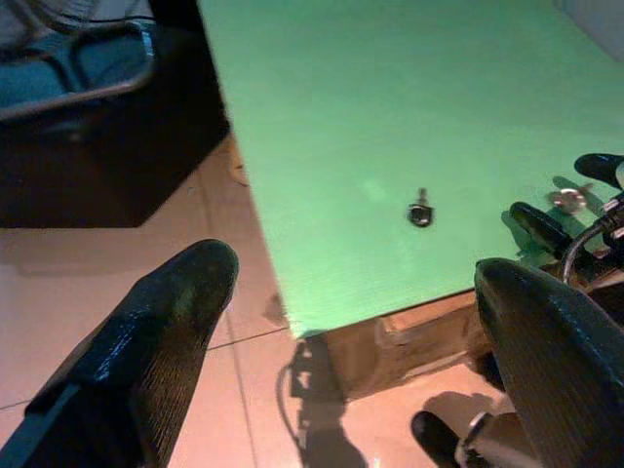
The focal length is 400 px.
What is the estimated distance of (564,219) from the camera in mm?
340

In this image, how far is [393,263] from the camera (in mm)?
320

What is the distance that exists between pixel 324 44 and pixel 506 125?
217 millimetres

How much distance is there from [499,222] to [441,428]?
1.776 feet

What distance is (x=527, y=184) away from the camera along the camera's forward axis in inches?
14.08

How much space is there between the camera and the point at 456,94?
413 mm

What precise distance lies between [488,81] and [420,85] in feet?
0.252

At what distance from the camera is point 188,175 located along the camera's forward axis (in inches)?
38.93

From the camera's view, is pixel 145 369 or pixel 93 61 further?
pixel 93 61

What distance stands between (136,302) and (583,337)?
0.076 meters

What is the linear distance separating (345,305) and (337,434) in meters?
0.532

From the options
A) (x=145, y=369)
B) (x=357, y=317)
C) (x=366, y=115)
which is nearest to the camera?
(x=145, y=369)

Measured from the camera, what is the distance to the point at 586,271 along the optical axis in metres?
0.275

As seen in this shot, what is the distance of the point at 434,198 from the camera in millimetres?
349

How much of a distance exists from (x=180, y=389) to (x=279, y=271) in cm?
24.1

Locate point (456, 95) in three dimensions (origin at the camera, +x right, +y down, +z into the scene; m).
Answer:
(0.146, -0.150, 0.413)

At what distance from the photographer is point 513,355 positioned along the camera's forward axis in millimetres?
81

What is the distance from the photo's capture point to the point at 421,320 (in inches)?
13.61

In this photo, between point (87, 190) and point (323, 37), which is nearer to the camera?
point (323, 37)

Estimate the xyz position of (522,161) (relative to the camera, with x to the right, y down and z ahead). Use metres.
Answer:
(0.193, -0.072, 0.371)

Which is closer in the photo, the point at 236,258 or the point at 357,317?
the point at 236,258

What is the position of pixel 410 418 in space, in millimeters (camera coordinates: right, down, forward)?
(176, 342, 743)

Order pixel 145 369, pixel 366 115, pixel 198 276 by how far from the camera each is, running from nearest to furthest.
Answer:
pixel 145 369 → pixel 198 276 → pixel 366 115
